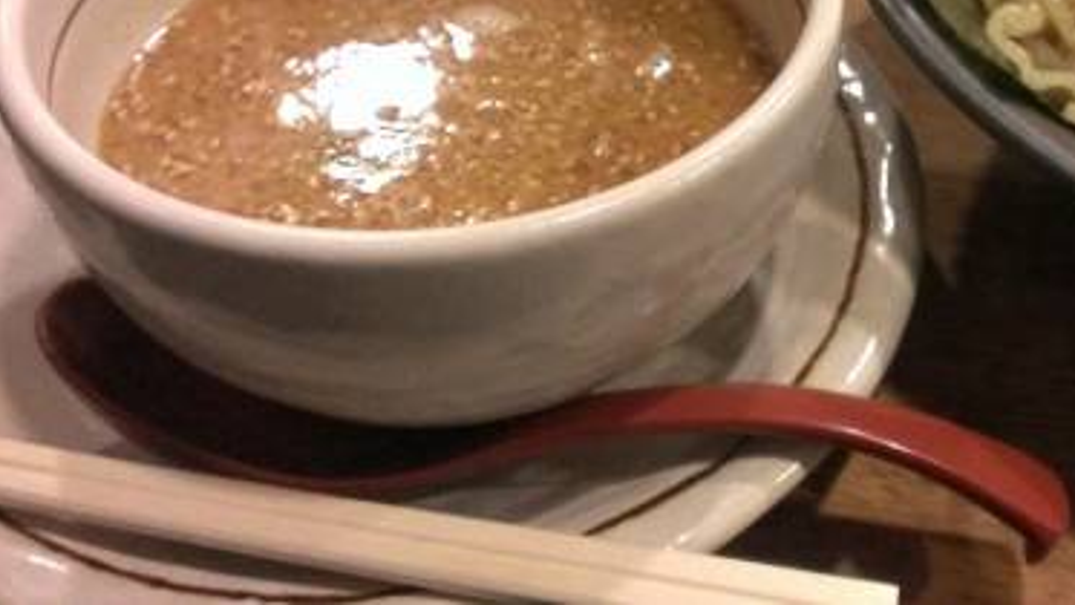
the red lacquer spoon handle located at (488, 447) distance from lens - 38.1 centimeters
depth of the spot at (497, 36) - 42.4 centimeters
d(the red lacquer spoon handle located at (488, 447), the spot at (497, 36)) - 8.0 centimeters
